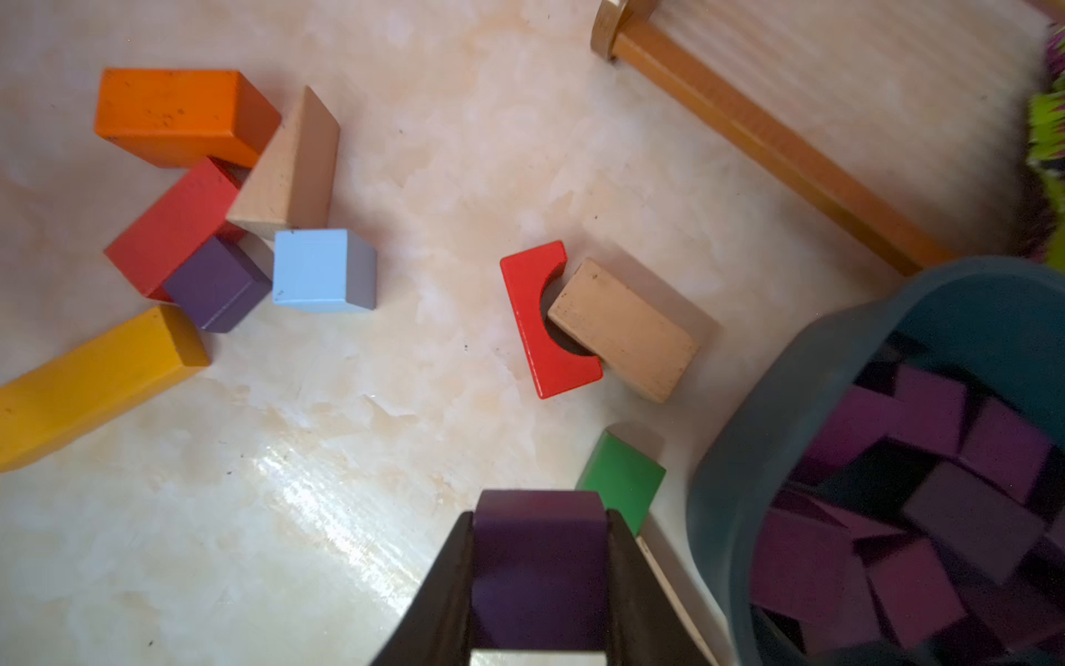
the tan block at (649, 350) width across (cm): 2.9
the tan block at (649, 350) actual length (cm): 5.8
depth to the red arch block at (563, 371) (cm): 15.2
